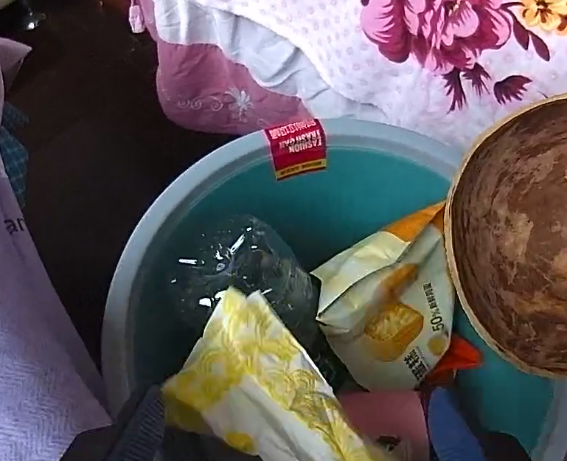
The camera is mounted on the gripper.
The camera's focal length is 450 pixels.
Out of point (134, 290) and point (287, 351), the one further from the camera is point (134, 290).
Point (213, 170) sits 0.227 meters from the camera.
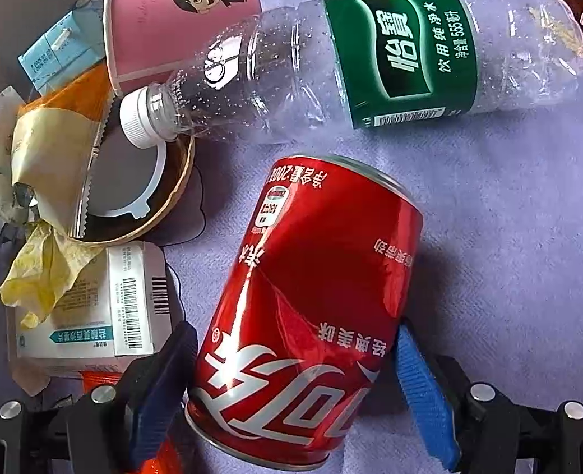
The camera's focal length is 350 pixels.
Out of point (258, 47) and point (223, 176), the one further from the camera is point (223, 176).
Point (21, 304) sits 0.135 meters from the camera.
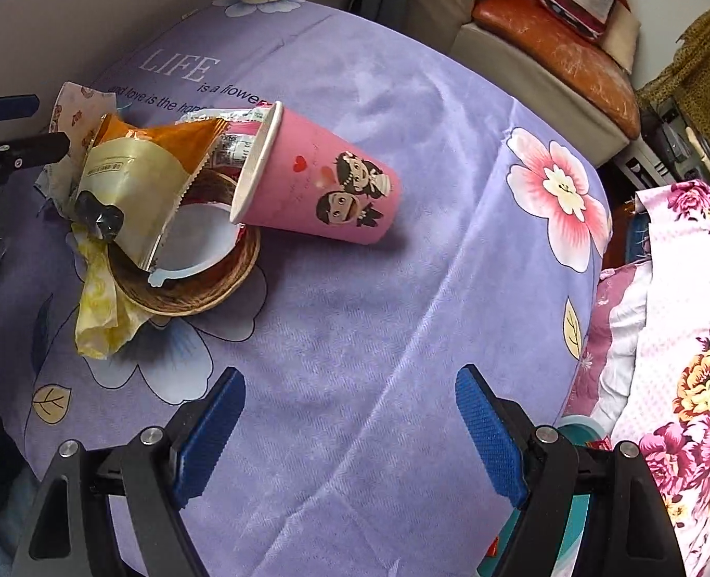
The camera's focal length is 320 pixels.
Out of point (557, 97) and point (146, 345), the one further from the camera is point (557, 97).
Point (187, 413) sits 0.079 meters from the camera.
